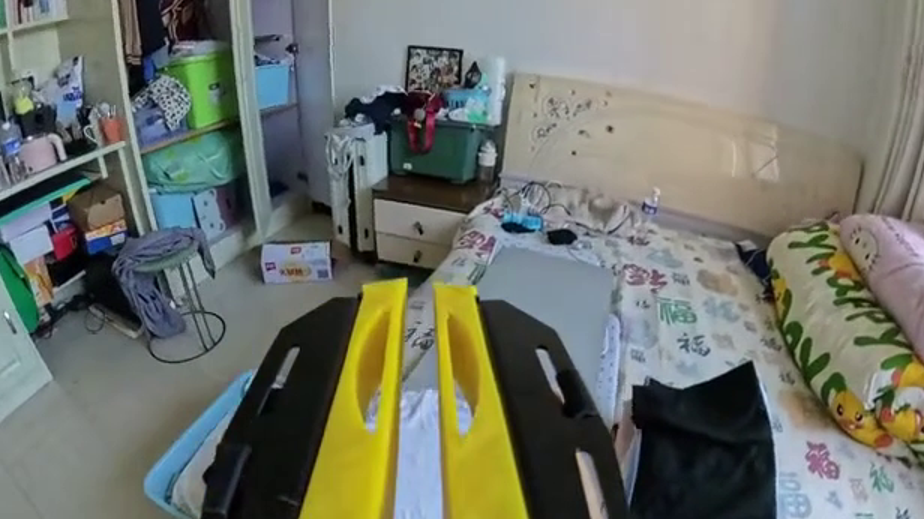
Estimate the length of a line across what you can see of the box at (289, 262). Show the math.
Real size: about 56.1 cm
Edges: (261, 264), (330, 260)
Size in the image = sqrt((330 - 261)^2 + (264 - 260)^2) = 69 px
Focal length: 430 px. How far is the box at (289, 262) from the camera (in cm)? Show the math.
Distance = focal length * real size / size in the image = 430 * 56.1 / 69 = 349.6 cm
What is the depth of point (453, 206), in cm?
288.1
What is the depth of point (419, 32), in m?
3.111
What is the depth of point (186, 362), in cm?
254.4
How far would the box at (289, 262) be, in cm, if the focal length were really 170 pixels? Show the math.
Distance = focal length * real size / size in the image = 170 * 56.1 / 69 = 138.2 cm
